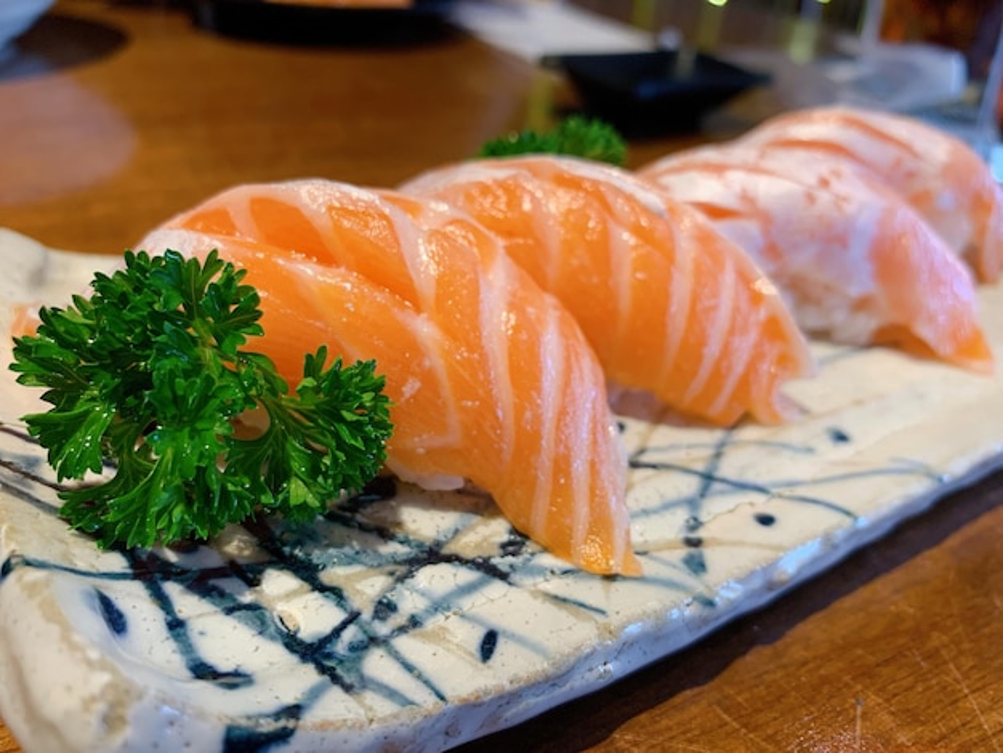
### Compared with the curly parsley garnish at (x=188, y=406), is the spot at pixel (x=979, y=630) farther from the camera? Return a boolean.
true

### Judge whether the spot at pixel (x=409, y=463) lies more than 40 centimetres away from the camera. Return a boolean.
false

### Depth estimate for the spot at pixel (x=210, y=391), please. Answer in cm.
18.9 centimetres

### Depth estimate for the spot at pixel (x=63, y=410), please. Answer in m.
0.194 metres

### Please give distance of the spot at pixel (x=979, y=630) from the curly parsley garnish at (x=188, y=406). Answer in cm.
12.4 centimetres

